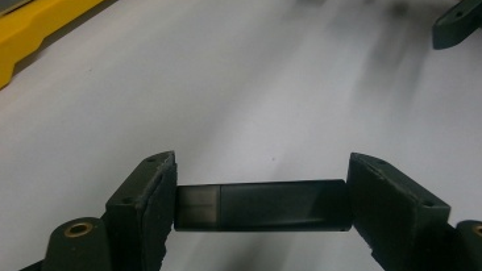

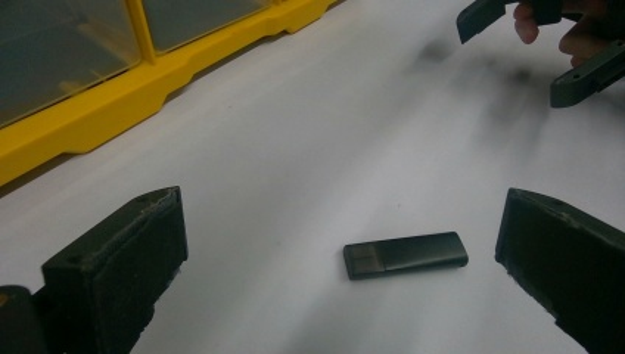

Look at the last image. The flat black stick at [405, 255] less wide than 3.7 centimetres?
yep

